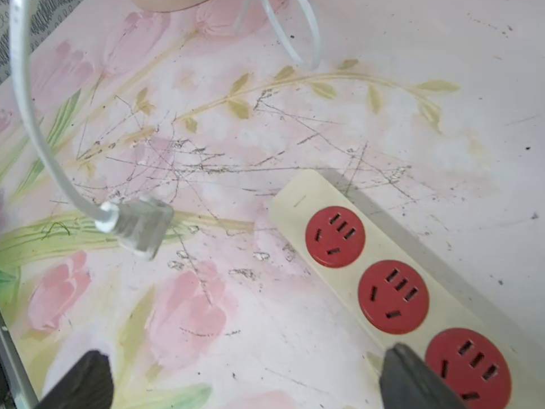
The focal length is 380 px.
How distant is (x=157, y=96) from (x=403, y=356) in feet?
1.160

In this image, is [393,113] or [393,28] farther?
[393,28]

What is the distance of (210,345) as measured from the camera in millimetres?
276

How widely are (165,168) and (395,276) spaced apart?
0.709 ft

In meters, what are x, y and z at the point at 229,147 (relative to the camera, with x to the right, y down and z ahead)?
(-0.039, -0.049, 0.332)

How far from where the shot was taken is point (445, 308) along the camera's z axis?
0.220 m

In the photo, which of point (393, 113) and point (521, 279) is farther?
point (393, 113)

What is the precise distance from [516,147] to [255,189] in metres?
0.185

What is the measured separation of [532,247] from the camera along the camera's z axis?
9.64 inches

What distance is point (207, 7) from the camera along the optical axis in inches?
16.18

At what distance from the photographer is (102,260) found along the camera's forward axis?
0.328 metres

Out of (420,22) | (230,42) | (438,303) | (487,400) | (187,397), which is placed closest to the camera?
(487,400)

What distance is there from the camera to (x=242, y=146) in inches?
12.95

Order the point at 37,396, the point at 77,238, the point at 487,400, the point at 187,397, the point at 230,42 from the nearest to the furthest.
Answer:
the point at 487,400
the point at 187,397
the point at 37,396
the point at 77,238
the point at 230,42

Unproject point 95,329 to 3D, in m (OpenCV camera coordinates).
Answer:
(-0.142, 0.091, 0.305)

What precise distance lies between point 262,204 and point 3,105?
396mm

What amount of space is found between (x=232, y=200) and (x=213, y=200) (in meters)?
0.018

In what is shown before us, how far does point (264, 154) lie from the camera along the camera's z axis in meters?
0.320

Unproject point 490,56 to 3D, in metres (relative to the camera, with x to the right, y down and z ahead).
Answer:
(0.166, -0.107, 0.293)

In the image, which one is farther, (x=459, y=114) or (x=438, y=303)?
(x=459, y=114)

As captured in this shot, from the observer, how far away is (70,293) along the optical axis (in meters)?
0.324

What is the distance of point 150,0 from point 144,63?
0.260ft

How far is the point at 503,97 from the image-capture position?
28.0cm
